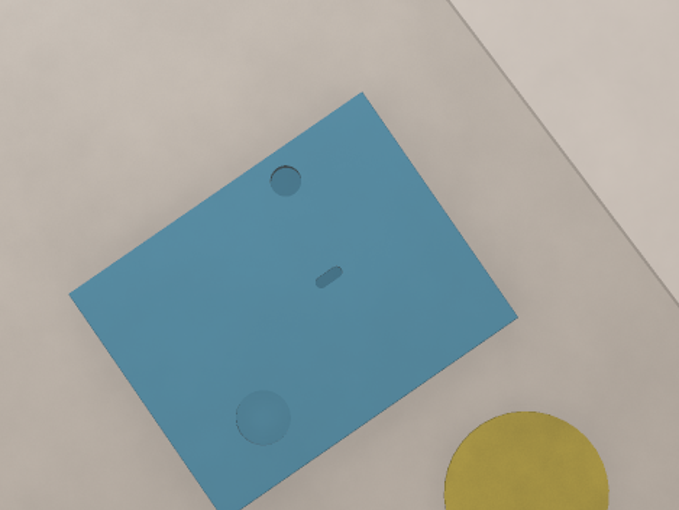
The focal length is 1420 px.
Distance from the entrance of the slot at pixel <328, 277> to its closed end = 1.0 cm
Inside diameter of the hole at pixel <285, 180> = 1.6 cm
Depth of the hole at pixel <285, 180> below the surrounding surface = 1.2 cm
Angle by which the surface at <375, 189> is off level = 0°
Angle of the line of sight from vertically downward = 3°
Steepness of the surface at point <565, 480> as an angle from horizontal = 0°
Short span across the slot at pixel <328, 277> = 0.6 cm
